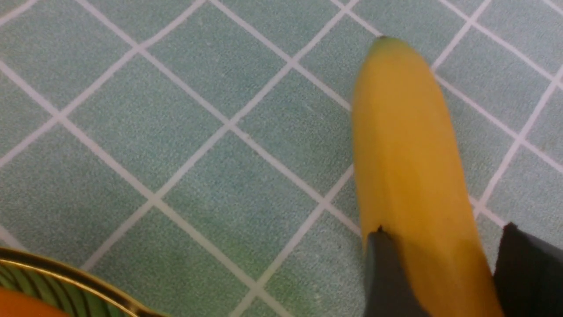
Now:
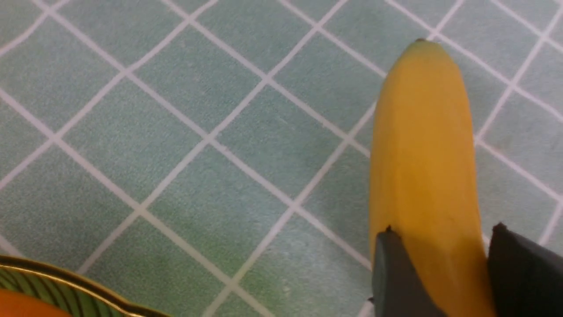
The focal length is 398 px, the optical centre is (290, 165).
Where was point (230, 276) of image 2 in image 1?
[255, 279]
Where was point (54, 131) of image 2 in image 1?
[59, 109]
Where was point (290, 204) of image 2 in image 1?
[320, 200]
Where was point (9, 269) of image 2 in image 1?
[6, 263]
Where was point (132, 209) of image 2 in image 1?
[145, 199]
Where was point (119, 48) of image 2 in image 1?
[132, 22]
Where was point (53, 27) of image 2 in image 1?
out of view
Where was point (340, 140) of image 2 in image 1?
hidden
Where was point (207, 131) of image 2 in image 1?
[228, 116]
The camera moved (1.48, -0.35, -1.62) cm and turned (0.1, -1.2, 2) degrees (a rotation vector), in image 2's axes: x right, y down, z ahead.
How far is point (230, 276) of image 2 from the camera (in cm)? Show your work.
Same point in image 1: (255, 279)
Lens distortion: small
With the camera's turn undone = (255, 279) rotated by (-0.1, 1.2, -2) degrees = (267, 281)
Disparity in x = 267 - 230 = 37 px
Pixels from centre = 267 - 290 = -23 px
Depth = (focal length * move right - pixels from centre * move ahead) / disparity = (398 * 1.48 - (-23) * (-1.62)) / 37 = (589.04 - 37.26) / 37 = 551.78 / 37 = 14.9 cm
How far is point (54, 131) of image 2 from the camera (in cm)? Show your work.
Same point in image 1: (59, 109)
Lens distortion: small
With the camera's turn undone = (59, 109) rotated by (-0.1, 1.2, -2) degrees = (68, 118)
Disparity in x = 68 - 54 = 14 px
Pixels from centre = 68 - 290 = -222 px
Depth = (focal length * move right - pixels from centre * move ahead) / disparity = (398 * 1.48 - (-222) * (-1.62)) / 14 = (589.04 - 359.64) / 14 = 229.4 / 14 = 16.4 cm
